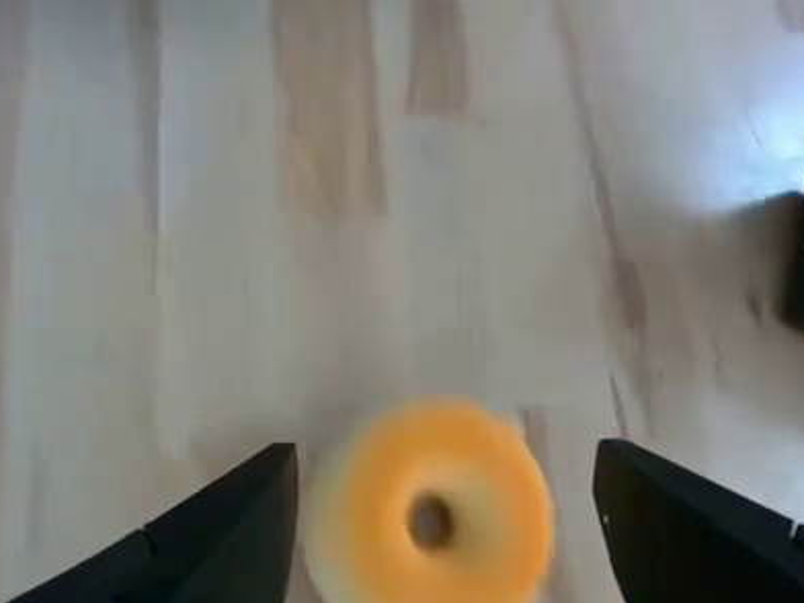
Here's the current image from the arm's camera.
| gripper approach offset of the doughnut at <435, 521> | 9.6 centimeters |
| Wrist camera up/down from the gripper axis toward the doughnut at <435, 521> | down |
